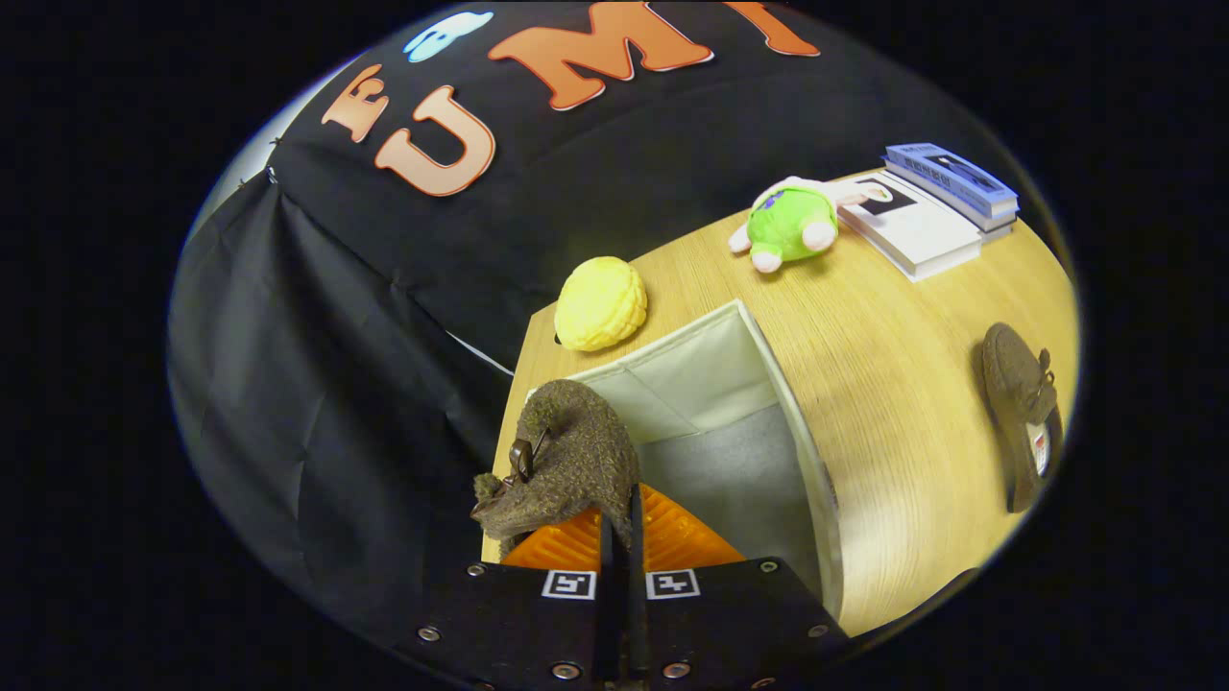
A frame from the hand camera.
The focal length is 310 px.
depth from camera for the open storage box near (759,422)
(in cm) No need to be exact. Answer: Around 29cm
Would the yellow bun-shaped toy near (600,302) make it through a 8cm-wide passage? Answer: No
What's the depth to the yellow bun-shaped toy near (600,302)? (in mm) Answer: Around 438mm
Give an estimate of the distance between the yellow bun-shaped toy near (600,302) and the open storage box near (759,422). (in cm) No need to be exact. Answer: Around 28cm
